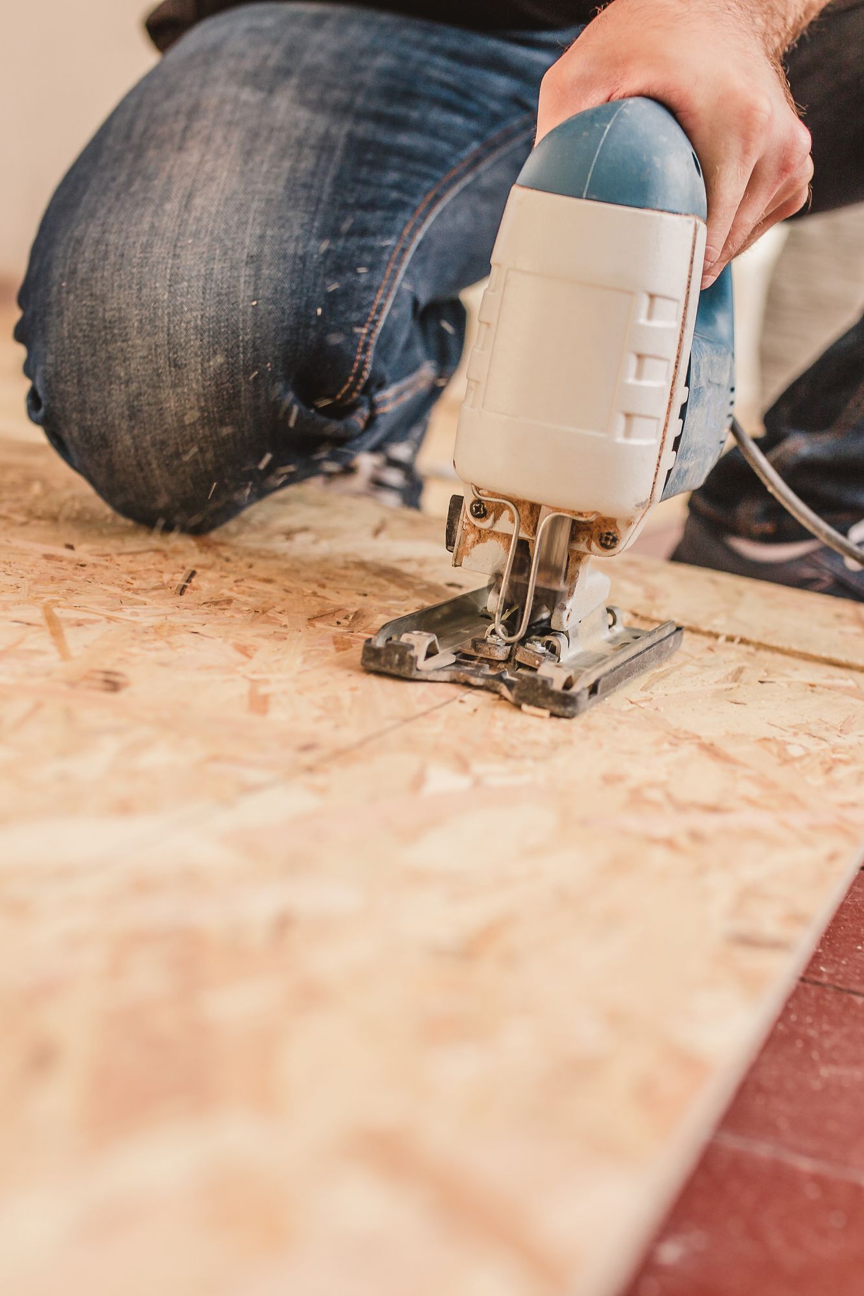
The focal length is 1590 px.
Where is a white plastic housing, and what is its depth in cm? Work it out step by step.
Position in the image: (580, 354)
Edge pixels: (554, 507), (608, 203)
Size in the image = √((608 - 554)² + (507 - 203)²) = 309 px
True size ≈ 9.4 cm
Depth = focal length × true size / size in the image = 1590 × 9.4 / 309 = 48.4 cm
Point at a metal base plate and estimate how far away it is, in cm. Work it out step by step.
Position in the image: (511, 674)
Edge pixels: (363, 645), (669, 656)
Size in the image = √((669 - 363)² + (656 - 645)²) = 306 px
True size ≈ 10.3 cm
Depth = focal length × true size / size in the image = 1590 × 10.3 / 306 = 53.5 cm
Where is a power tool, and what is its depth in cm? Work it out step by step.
Position in the image: (580, 415)
Edge pixels: (513, 700), (647, 98)
Size in the image = √((647 - 513)² + (700 - 98)²) = 617 px
True size ≈ 19.0 cm
Depth = focal length × true size / size in the image = 1590 × 19.0 / 617 = 49.0 cm
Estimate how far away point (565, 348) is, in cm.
48.1
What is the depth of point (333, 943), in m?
0.378
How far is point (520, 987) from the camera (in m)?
0.372
